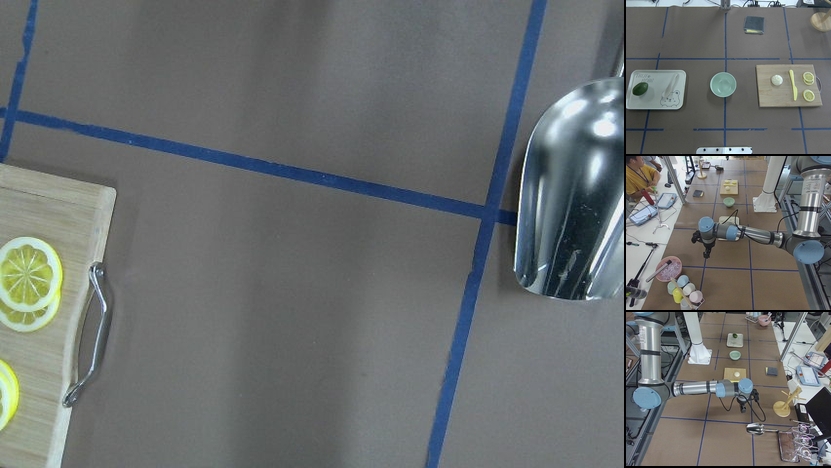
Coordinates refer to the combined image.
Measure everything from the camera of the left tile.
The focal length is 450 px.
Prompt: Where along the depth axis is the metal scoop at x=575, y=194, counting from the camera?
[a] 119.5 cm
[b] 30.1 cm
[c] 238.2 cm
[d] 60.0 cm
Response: b

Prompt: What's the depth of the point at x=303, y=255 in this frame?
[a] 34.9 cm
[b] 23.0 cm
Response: a

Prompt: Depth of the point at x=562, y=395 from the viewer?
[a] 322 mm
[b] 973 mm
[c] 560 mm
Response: a

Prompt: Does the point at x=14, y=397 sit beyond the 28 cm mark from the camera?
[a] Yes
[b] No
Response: a

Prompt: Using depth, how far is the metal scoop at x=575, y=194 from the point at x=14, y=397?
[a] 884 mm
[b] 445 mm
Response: b

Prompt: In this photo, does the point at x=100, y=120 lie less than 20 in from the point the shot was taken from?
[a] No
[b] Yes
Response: b

